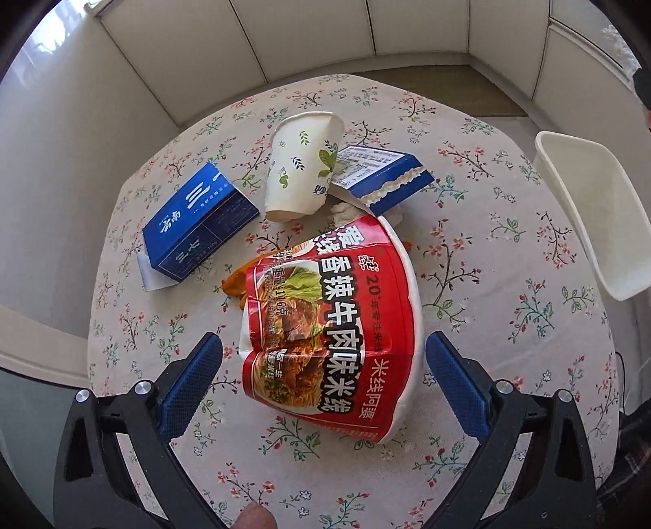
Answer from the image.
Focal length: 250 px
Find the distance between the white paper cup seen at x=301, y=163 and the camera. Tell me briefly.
Approximately 166 millimeters.

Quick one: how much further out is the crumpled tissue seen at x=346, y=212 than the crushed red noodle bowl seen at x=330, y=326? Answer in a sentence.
The crumpled tissue seen at x=346, y=212 sits 61 millimeters further back.

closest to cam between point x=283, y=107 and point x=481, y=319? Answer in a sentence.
The closer one is point x=481, y=319.

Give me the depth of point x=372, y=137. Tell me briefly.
About 238 millimeters from the camera.

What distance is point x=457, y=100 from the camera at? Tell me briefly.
Close to 595 millimeters.

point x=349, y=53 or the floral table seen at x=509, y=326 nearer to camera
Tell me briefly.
The floral table seen at x=509, y=326, it seems.

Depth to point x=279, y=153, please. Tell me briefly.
Approximately 178 millimeters.

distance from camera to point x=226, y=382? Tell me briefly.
Roughly 174 millimeters.

